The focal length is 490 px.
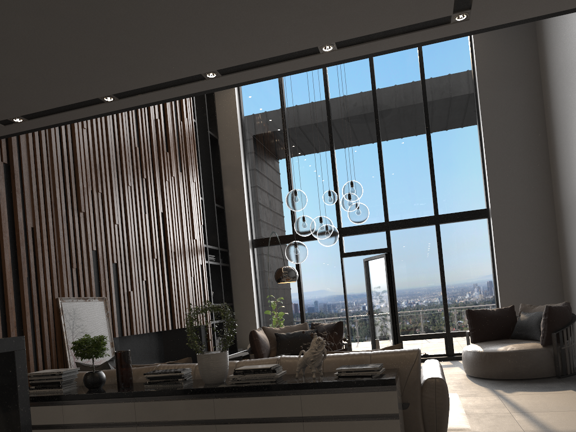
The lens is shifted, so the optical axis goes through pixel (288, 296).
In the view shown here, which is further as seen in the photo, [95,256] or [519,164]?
[519,164]

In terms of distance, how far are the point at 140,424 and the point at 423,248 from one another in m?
6.63

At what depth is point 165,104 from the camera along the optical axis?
7.12m

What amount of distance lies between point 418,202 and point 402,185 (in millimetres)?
418

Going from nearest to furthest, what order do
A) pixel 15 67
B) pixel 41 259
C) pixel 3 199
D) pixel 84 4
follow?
pixel 84 4, pixel 15 67, pixel 3 199, pixel 41 259

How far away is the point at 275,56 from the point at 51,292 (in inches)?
121

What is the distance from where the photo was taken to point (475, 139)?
8504 mm

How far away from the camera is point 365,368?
3.00 m

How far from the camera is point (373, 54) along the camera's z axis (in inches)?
118

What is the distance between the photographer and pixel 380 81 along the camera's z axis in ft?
29.3

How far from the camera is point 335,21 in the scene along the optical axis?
2598 millimetres

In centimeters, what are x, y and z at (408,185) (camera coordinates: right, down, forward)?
(215, -197, 880)

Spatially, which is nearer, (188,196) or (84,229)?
(84,229)

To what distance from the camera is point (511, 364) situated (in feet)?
19.9

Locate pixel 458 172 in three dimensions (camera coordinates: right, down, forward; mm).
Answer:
(2974, -2146, 8577)

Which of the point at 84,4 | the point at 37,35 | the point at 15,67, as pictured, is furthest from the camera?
the point at 15,67

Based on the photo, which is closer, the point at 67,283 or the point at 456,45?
the point at 67,283

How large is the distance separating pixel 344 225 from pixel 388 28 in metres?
6.41

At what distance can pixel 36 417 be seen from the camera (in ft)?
11.5

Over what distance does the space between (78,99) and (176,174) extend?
4083mm

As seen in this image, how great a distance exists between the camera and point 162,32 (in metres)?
2.56

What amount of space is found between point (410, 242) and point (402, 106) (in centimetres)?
245

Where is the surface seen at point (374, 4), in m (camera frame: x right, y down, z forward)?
(0.44, -1.47, 2.49)
